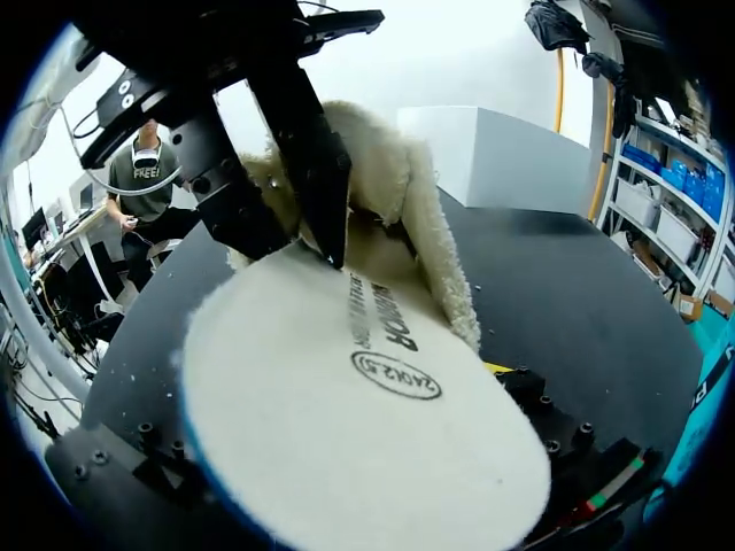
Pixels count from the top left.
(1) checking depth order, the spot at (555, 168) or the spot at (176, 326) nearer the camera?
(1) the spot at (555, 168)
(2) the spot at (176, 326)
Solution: (2) the spot at (176, 326)
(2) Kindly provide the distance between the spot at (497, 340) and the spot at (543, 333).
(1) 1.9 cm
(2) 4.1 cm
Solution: (2) 4.1 cm
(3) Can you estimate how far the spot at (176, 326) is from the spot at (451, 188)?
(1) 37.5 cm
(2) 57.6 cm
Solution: (1) 37.5 cm
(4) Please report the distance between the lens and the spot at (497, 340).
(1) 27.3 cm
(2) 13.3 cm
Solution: (2) 13.3 cm
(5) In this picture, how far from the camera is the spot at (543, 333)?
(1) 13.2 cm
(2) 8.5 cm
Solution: (1) 13.2 cm
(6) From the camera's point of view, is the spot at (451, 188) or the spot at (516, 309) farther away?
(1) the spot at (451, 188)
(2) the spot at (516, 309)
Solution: (1) the spot at (451, 188)
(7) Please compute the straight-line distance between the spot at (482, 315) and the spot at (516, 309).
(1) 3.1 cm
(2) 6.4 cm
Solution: (1) 3.1 cm
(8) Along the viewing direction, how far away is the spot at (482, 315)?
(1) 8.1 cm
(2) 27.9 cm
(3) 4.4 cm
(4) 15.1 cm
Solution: (4) 15.1 cm
